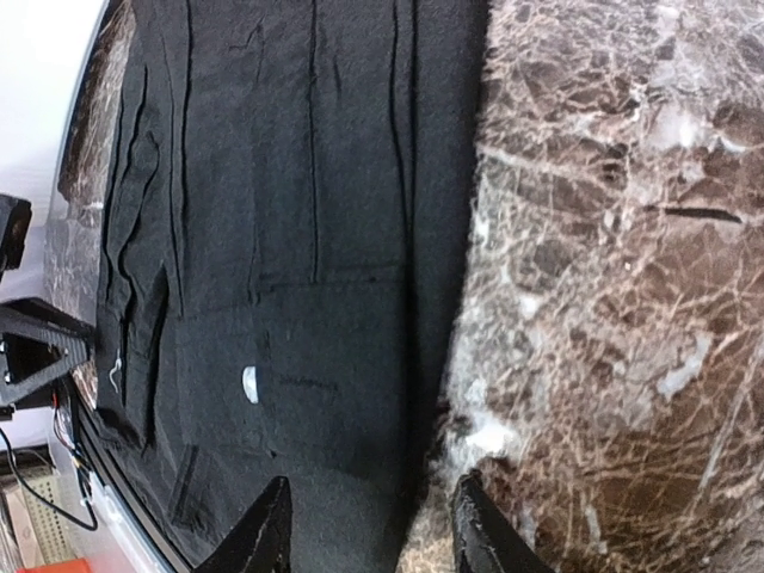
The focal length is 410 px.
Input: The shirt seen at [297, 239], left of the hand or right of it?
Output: Looks like left.
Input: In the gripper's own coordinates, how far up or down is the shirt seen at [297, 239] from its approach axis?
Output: It's 50 mm up.
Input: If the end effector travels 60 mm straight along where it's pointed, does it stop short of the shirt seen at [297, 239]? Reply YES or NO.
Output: NO.
